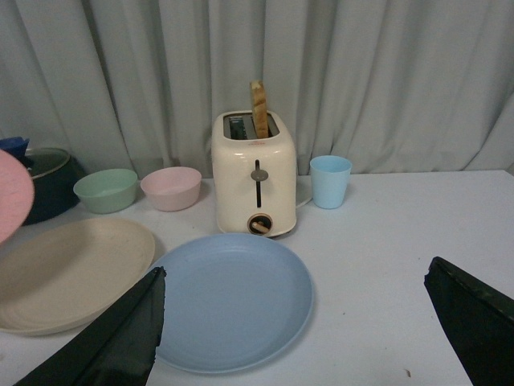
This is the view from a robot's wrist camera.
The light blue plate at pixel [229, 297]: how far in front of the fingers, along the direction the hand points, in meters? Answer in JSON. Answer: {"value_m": 0.226}
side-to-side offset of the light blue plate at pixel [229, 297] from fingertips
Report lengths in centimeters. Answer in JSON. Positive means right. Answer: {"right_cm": -4.6}
